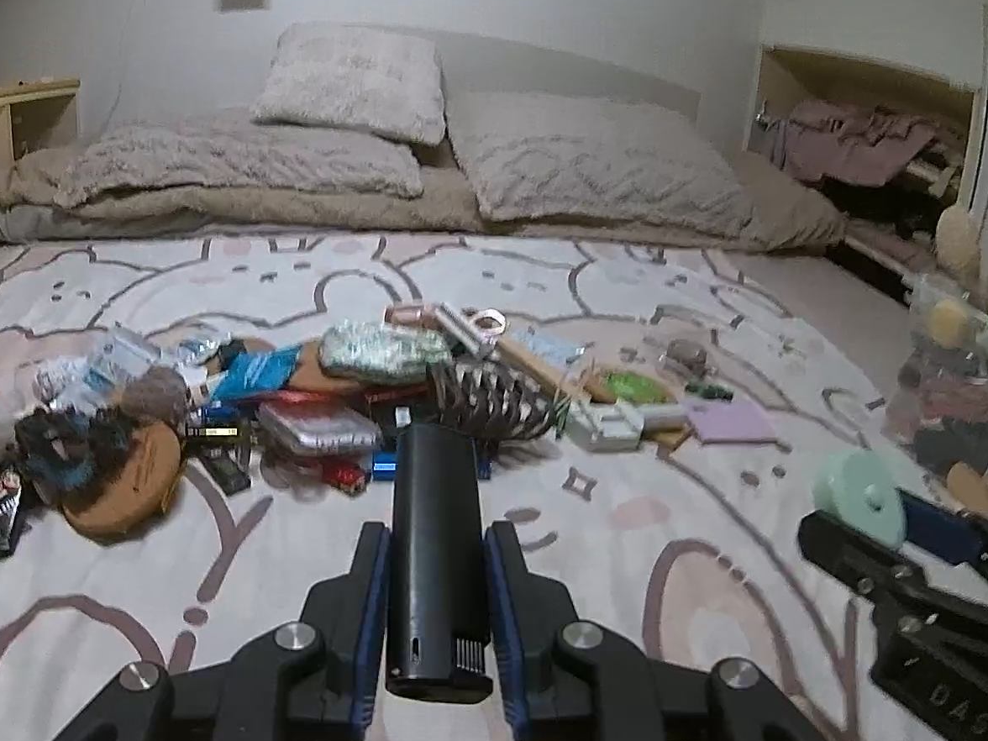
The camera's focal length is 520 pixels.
Lowering the maximum range of a depth filter until one of the clutter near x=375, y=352 or the black cylinder near x=436, y=572 is dropped, which goes first?
A: the clutter
B: the black cylinder
A
If the clutter and the black cylinder near x=436, y=572 swapped places, would the clutter look bigger to the camera afterward?
A: yes
B: no
A
